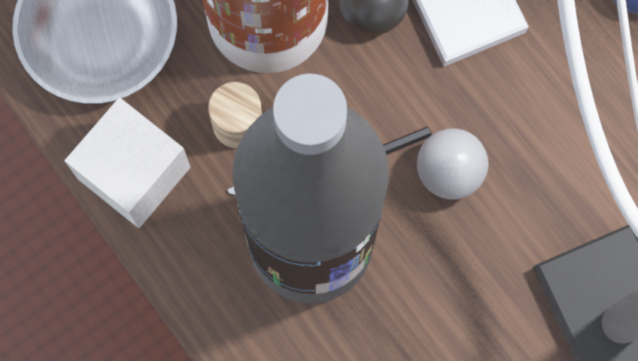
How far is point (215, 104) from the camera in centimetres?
85.8

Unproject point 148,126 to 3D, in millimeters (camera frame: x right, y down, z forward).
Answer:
(-100, -32, 845)

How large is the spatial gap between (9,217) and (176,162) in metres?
0.775

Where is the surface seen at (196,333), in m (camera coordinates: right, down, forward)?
(-0.074, 0.092, 0.867)

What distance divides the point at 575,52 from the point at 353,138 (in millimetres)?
137

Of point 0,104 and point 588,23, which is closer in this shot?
point 588,23

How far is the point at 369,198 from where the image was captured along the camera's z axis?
681mm

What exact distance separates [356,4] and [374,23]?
1.6 centimetres

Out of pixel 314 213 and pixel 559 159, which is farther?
pixel 559 159

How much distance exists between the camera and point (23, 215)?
1.580 meters

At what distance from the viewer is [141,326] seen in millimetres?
1554

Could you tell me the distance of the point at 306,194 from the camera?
2.143 ft

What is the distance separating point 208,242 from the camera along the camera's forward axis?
34.63 inches

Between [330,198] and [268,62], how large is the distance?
0.239 metres

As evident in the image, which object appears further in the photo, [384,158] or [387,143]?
[387,143]

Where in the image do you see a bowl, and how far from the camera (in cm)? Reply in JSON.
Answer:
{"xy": [94, 45], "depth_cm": 90.3}

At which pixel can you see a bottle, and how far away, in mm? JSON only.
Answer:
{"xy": [310, 191], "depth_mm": 651}

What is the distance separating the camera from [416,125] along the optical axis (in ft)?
2.941

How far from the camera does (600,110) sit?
2.949 ft
